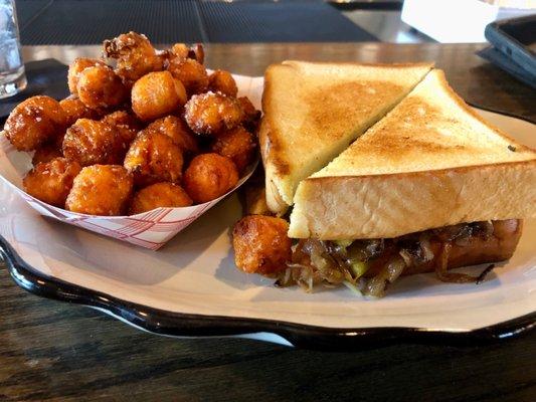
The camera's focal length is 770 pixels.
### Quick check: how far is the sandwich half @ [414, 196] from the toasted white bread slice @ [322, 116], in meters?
0.11 m

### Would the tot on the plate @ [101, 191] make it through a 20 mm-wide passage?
nope

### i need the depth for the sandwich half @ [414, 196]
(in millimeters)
348 mm

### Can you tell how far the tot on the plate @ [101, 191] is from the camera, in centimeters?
35 cm

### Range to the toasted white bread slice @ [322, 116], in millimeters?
436 mm

